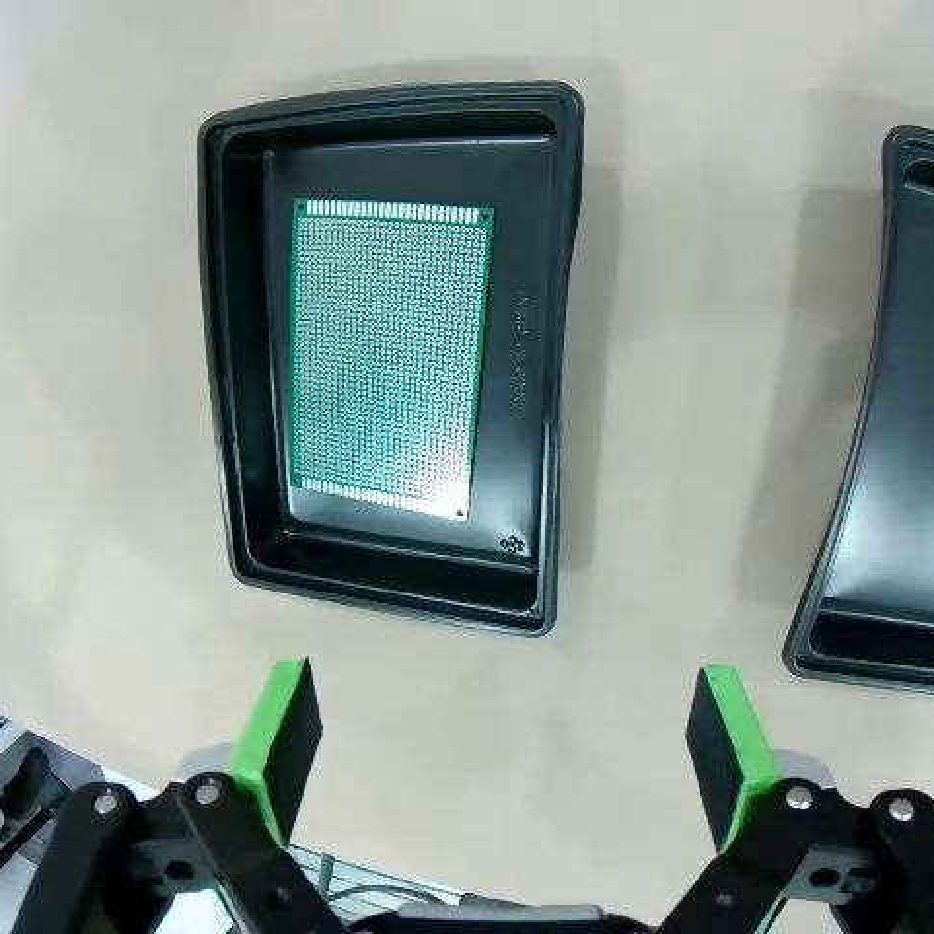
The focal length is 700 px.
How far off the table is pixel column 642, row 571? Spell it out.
Zero centimetres.
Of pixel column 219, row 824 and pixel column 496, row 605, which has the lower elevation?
Pixel column 496, row 605.
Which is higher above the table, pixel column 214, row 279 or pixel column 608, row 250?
Pixel column 214, row 279.
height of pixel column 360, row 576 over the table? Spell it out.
Two centimetres.
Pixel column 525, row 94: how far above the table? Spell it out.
Three centimetres.
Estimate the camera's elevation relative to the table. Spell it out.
Twenty-five centimetres.
